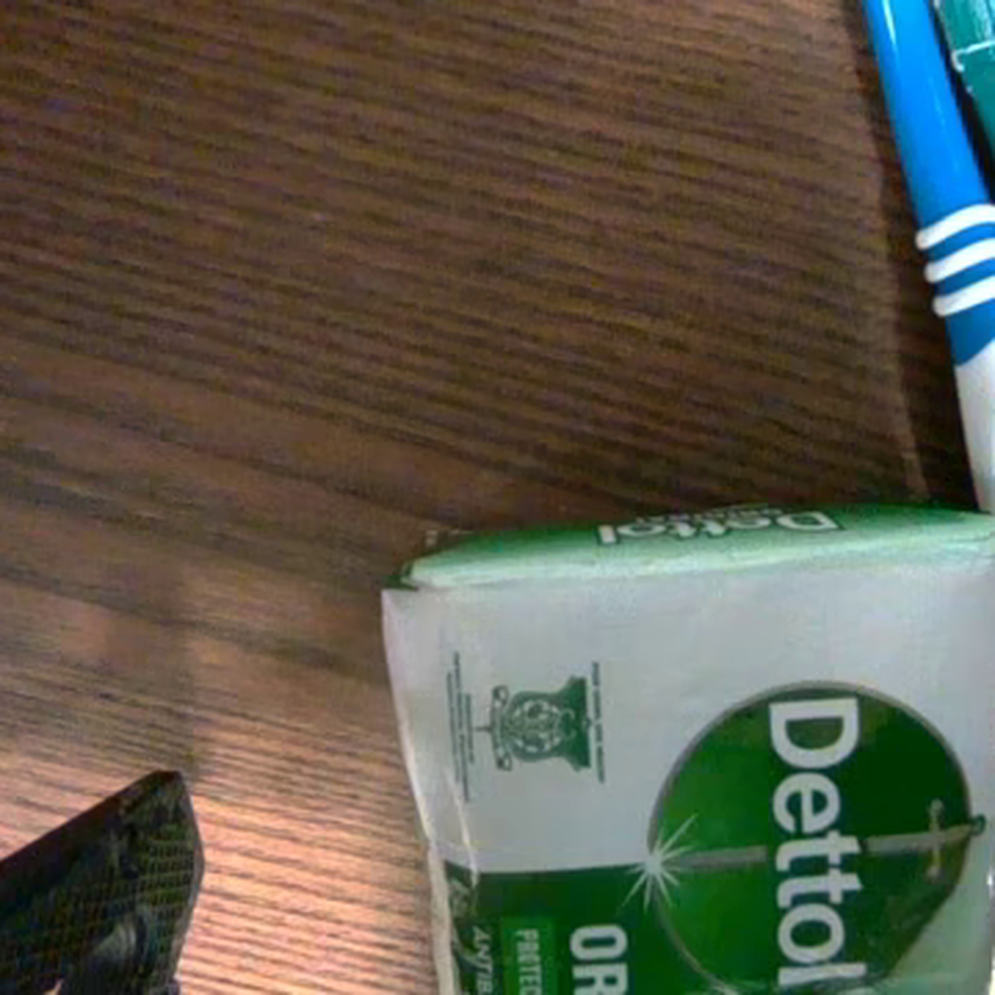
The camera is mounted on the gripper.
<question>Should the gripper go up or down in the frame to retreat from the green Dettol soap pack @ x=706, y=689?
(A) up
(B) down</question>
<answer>(B)</answer>
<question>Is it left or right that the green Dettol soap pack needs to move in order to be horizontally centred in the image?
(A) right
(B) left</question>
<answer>(B)</answer>
